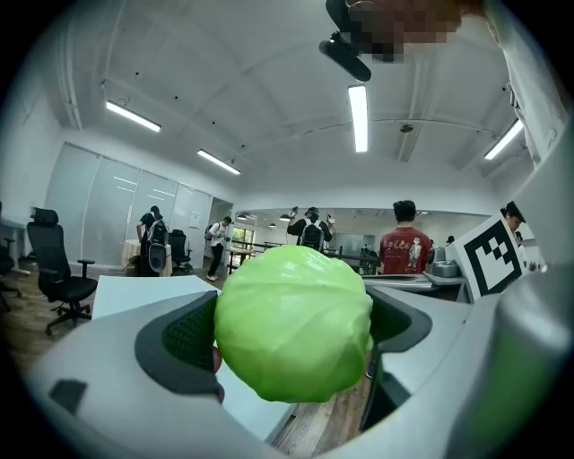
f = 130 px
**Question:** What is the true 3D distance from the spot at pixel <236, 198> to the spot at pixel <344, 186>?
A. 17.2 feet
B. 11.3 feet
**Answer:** B

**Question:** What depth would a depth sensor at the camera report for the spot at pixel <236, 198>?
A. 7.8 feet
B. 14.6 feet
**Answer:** B

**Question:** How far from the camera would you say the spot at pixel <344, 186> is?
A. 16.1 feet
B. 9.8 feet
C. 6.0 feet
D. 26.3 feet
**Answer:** B

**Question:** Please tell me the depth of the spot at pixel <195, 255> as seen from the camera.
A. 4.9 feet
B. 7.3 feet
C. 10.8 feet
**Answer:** C

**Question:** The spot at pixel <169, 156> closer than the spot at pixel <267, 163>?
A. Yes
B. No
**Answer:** A

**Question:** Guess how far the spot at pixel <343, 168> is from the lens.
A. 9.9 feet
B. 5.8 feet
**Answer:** A

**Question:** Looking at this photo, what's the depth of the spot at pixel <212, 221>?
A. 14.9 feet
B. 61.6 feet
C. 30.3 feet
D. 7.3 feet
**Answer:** A

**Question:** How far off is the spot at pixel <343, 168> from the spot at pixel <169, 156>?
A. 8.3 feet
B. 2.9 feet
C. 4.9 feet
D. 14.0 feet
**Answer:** D

